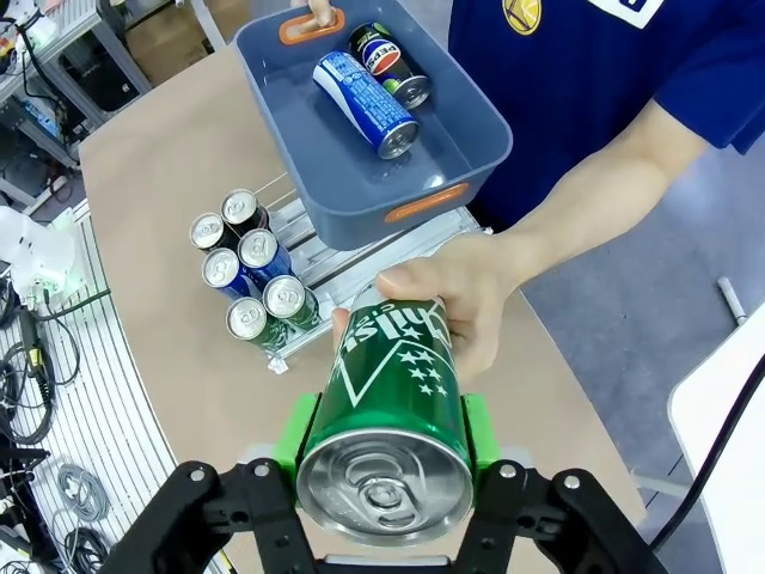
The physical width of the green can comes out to 4.2 cm.
